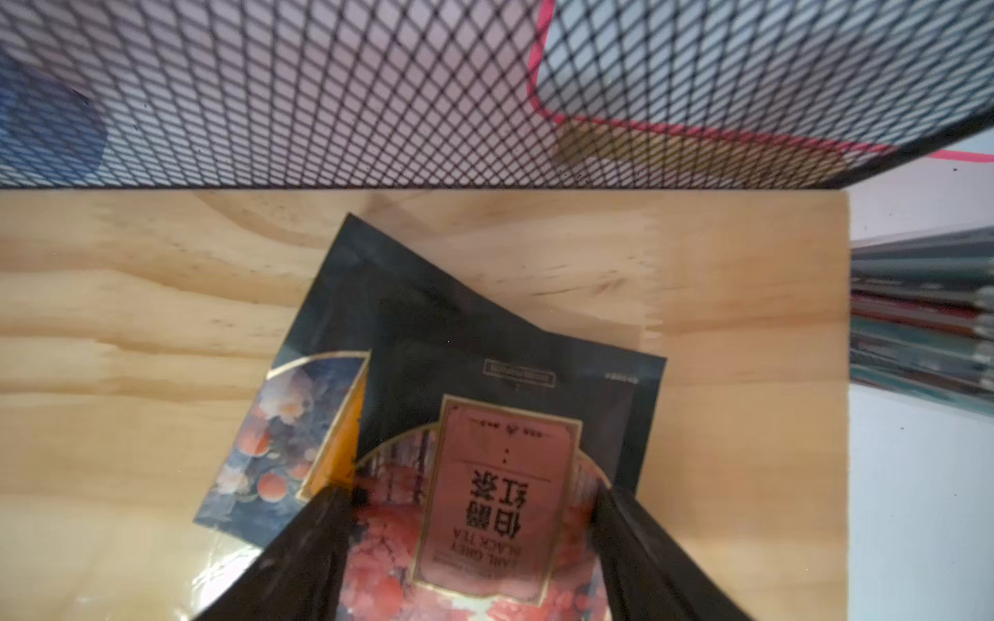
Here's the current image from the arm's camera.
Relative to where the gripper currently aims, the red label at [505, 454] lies 0.2 in to the right and 0.6 in up.
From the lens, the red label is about 3.6 in away.
